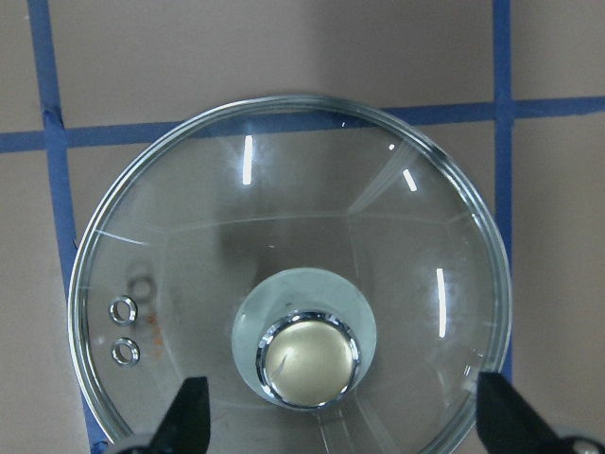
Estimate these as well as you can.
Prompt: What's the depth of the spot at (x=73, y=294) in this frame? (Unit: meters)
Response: 0.230 m, roughly.

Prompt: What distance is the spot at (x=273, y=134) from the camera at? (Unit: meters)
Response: 0.229 m.

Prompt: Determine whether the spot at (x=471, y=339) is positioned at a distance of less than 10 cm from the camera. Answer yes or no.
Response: No

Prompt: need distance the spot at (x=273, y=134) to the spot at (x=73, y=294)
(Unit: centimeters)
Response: About 13.5 cm, straight-line.

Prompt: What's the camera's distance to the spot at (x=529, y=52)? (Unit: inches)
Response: 9.3 in or so.

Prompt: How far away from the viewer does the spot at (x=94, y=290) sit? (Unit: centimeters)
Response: About 23.1 cm from the camera.

